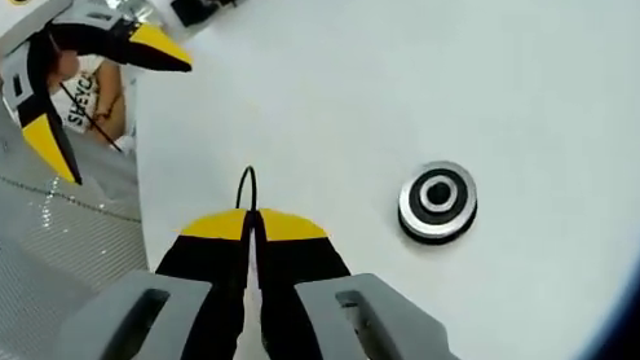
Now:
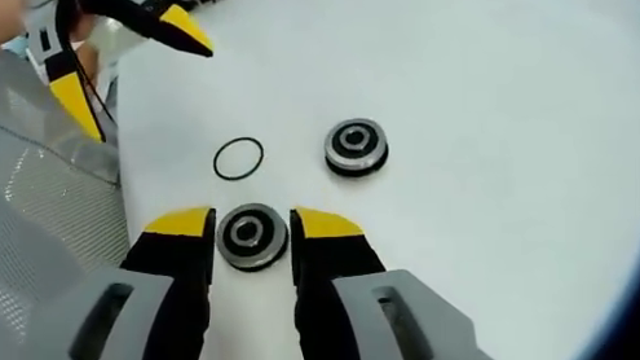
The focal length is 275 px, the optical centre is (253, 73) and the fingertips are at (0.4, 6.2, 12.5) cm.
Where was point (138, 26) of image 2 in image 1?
[112, 53]
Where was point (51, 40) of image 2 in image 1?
[22, 85]
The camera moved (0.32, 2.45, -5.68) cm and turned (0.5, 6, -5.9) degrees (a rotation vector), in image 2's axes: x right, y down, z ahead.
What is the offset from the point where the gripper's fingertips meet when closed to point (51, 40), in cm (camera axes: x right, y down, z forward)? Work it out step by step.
Match in image 1: (22, 85)
Lens distortion: too large to triangulate
Depth: about 15.1 cm
Right of the camera: about -13.9 cm
Down from the camera: about -2.2 cm
Offset = (right, down, depth) - fingertips = (-13.9, -2.2, 15.1) - (0.4, 6.2, 12.5) = (-14.3, -8.4, 2.6) cm
Between the fingers? no
